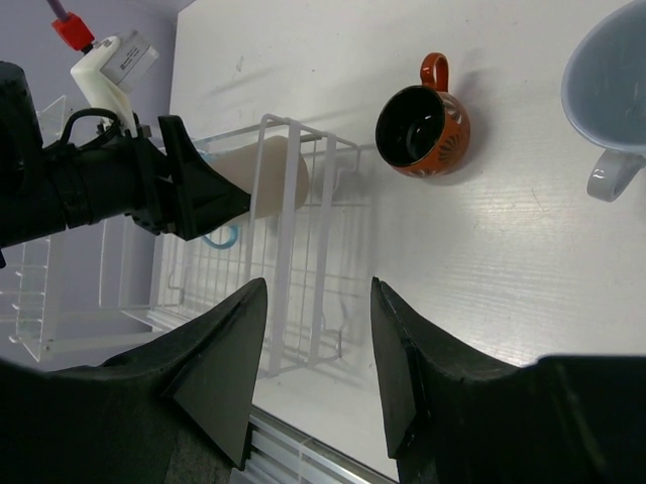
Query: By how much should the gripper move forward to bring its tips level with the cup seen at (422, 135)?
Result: Roughly 0.251 m.
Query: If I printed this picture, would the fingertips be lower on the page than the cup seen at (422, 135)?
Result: Yes.
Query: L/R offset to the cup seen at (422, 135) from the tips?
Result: My estimate is 0.094 m to the right.
